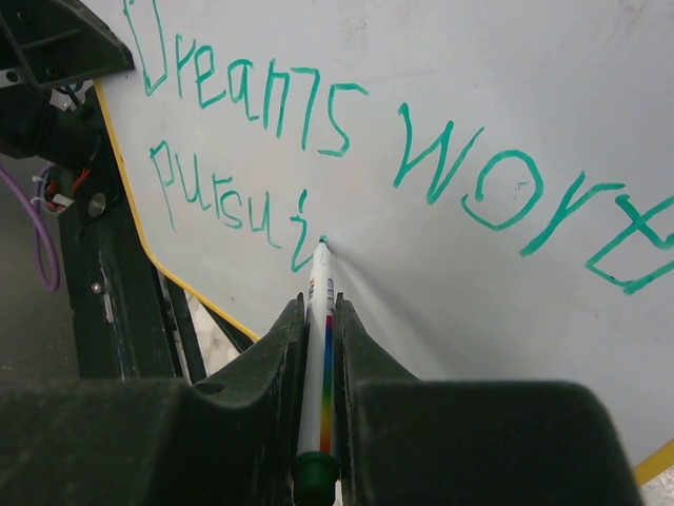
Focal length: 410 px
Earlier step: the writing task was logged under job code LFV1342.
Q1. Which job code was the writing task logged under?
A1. LFV1342

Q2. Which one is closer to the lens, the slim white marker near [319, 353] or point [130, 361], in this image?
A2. The slim white marker near [319, 353].

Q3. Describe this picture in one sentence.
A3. A black gripper holds a marker against a white board with a yellow edge, where words including "Dreams" are handwritten in teal.

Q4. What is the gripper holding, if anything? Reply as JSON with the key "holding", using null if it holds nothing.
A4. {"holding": "white marker"}

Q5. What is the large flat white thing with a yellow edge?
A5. A whiteboard

